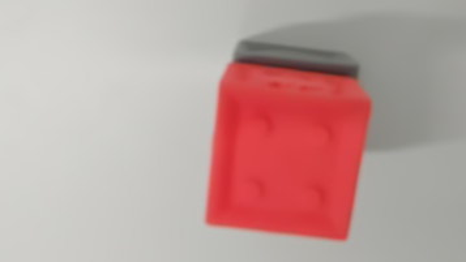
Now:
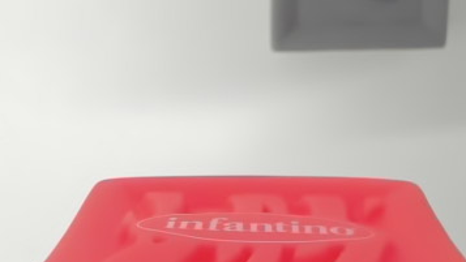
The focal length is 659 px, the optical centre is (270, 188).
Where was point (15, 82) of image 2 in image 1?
[25, 156]
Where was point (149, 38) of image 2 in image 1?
[133, 137]
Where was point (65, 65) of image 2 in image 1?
[67, 148]
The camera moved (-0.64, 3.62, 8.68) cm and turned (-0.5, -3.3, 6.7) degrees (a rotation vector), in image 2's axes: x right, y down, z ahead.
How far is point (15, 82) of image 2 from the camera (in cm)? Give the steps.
Same point in image 1: (25, 156)
Lens distortion: small
With the camera's turn undone = (25, 156) rotated by (0.5, 3.3, -6.7) degrees = (65, 177)
Disparity in y = 177 - 82 = 95 px
Pixels from centre = 177 - 188 = -11 px
Depth = (focal length * move down - pixels from centre * move ahead) / disparity = (659 * 3.62 - (-11) * 8.68) / 95 = (2385.58 - (-95.48)) / 95 = 2481.06 / 95 = 26.1 cm
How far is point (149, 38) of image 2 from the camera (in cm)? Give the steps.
Same point in image 1: (133, 137)
Lens distortion: small
With the camera's turn undone = (133, 137) rotated by (0.5, 3.3, -6.7) degrees = (167, 146)
Disparity in y = 146 - 38 = 108 px
Pixels from centre = 146 - 188 = -42 px
Depth = (focal length * move down - pixels from centre * move ahead) / disparity = (659 * 3.62 - (-42) * 8.68) / 108 = (2385.58 - (-364.56)) / 108 = 2750.14 / 108 = 25.5 cm
